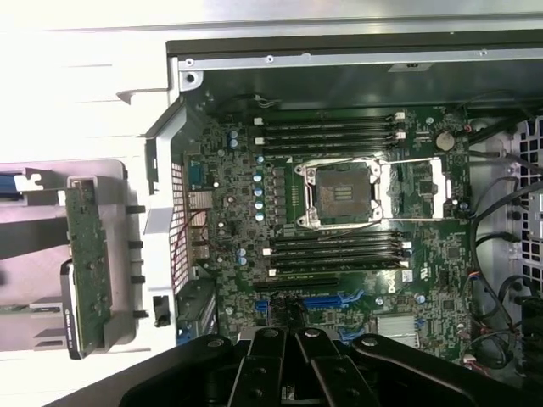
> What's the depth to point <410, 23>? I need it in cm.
37.0cm
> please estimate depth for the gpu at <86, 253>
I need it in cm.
31.2cm
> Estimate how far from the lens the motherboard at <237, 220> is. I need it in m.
0.359m
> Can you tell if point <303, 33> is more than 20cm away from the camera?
Yes
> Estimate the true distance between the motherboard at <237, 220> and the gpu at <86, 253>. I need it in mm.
149mm
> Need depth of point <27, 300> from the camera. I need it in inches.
14.4in
